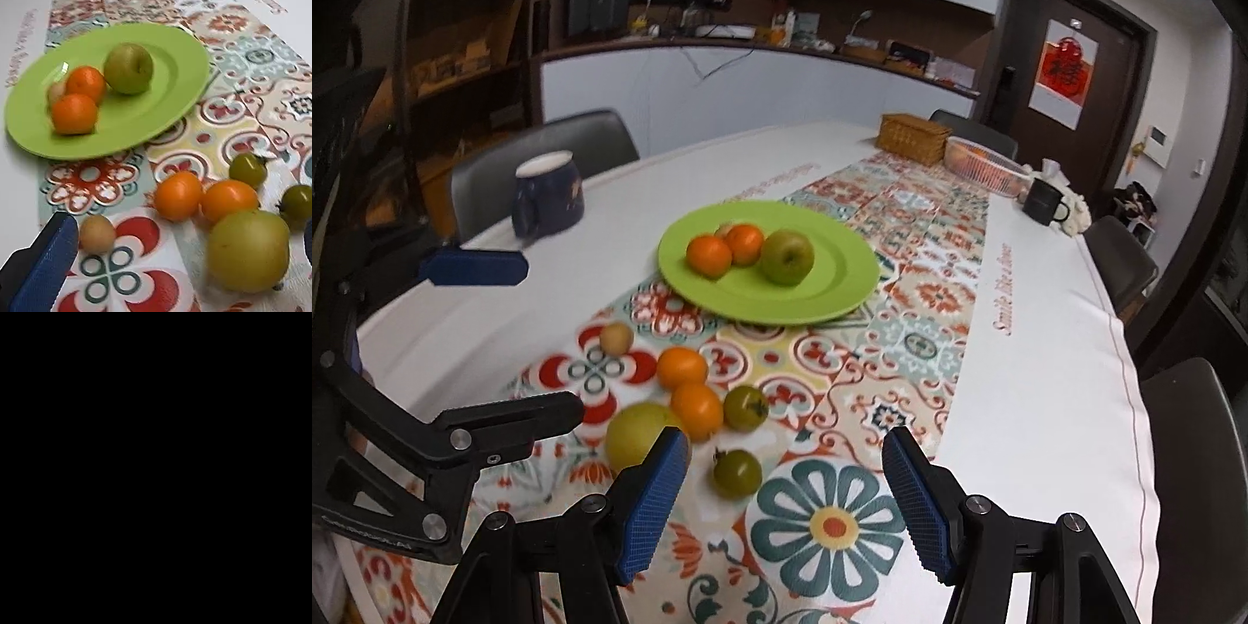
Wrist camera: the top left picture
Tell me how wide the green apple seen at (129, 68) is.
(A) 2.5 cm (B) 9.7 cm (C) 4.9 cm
(C) 4.9 cm
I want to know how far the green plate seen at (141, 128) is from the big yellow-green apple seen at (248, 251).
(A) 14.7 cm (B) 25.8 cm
(A) 14.7 cm
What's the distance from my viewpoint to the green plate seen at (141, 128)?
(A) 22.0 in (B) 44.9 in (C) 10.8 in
(C) 10.8 in
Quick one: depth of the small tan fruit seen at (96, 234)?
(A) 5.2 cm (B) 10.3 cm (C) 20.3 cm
(C) 20.3 cm
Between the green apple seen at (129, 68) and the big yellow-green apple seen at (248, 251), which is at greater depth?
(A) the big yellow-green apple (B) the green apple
(B) the green apple
